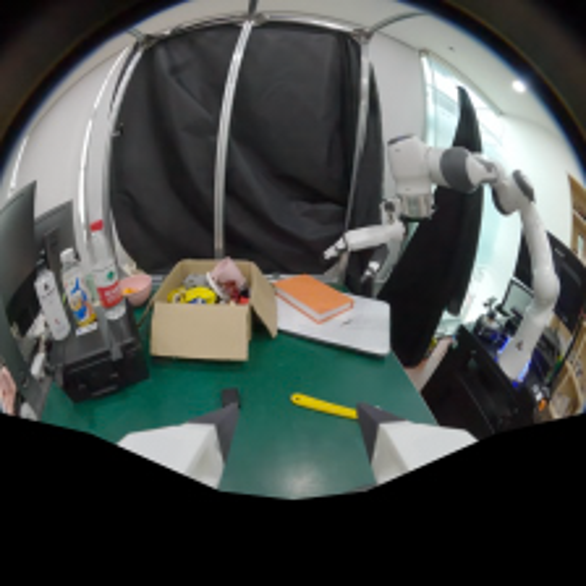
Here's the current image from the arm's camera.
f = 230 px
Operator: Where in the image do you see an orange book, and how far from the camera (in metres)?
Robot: (315, 296), 0.73 m
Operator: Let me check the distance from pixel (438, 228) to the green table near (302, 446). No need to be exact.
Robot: I get 1.17 m.
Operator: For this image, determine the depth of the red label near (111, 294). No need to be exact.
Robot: Somewhere near 0.37 m.
